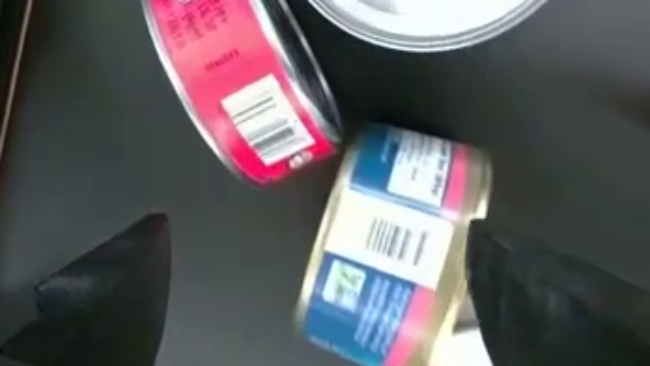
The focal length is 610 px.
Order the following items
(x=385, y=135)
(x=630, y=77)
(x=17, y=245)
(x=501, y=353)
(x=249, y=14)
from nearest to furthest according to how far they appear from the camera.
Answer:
(x=501, y=353) < (x=249, y=14) < (x=385, y=135) < (x=630, y=77) < (x=17, y=245)

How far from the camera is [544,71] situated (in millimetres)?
245

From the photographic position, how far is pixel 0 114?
0.871 feet

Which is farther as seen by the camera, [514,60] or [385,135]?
[514,60]

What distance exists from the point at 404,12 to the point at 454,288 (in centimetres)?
8.0

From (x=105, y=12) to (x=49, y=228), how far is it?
0.111 metres

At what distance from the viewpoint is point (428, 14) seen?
6.79 inches

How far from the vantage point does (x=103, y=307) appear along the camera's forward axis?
2.98 inches

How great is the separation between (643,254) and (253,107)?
179 mm

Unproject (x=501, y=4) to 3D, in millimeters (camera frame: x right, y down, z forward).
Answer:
(48, -50, 170)

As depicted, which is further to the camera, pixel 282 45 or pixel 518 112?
pixel 518 112

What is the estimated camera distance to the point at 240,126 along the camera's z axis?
181mm

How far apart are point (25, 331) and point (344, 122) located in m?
0.204

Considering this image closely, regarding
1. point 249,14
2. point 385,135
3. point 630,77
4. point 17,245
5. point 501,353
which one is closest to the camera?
point 501,353

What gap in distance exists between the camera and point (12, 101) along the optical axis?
267 mm

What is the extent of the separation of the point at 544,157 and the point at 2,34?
0.233 meters

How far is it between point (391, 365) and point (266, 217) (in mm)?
101

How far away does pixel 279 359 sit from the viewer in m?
0.292

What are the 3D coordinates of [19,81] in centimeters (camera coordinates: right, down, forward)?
(-14.2, -4.7, 26.3)

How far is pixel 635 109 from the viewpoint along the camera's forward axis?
24.6 centimetres

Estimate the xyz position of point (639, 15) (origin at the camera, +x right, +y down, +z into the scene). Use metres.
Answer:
(0.117, -0.063, 0.236)

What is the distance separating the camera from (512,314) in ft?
0.288

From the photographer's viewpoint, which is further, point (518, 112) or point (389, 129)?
point (518, 112)
